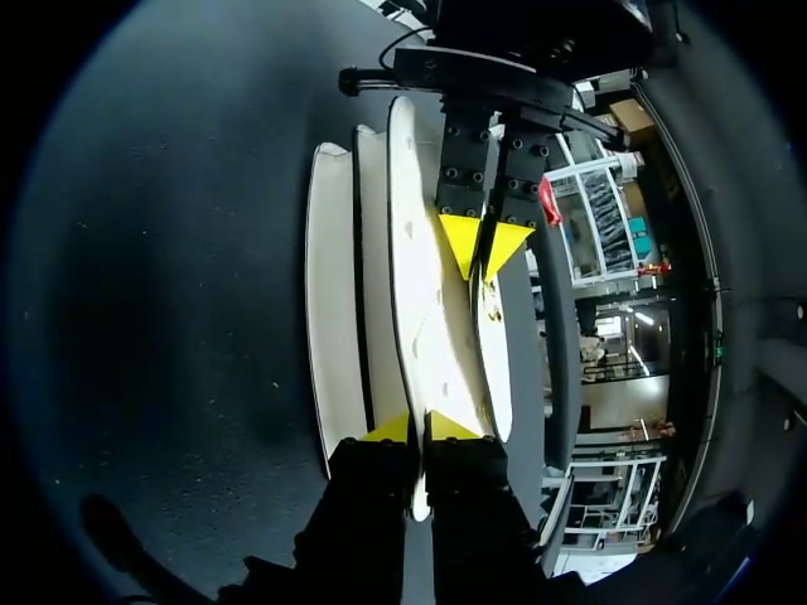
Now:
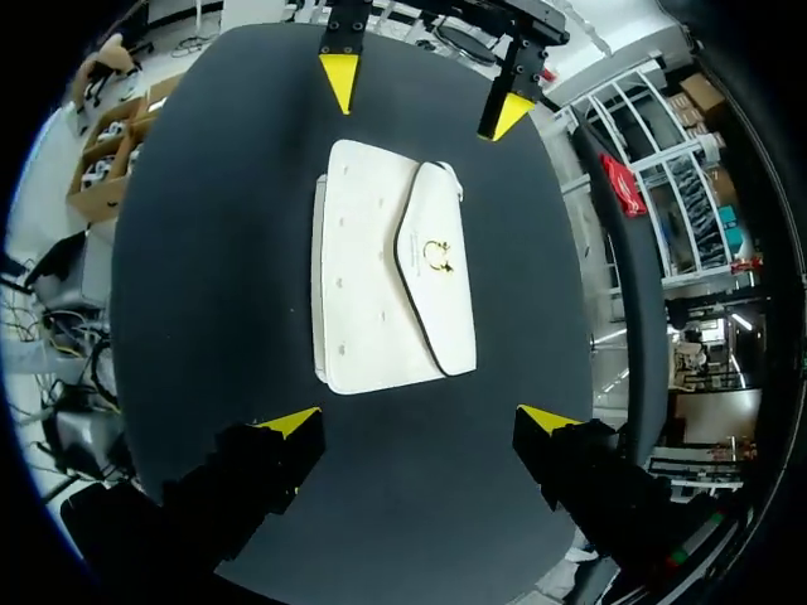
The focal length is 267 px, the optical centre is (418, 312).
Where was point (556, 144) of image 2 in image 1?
hidden
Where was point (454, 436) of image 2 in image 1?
hidden
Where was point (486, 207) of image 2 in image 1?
hidden
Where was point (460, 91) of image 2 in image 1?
hidden
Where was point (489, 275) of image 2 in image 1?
hidden
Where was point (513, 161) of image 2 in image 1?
hidden
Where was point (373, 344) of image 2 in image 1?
hidden
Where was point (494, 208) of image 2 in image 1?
hidden
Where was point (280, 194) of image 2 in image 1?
[243, 160]
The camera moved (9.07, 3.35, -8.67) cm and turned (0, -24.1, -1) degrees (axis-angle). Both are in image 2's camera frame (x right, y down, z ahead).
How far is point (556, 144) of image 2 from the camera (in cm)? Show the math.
In image 1: hidden, so can't triangulate
Depth: about 216.9 cm
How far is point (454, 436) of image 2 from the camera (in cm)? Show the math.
In image 1: hidden, so can't triangulate
Depth: about 26.9 cm
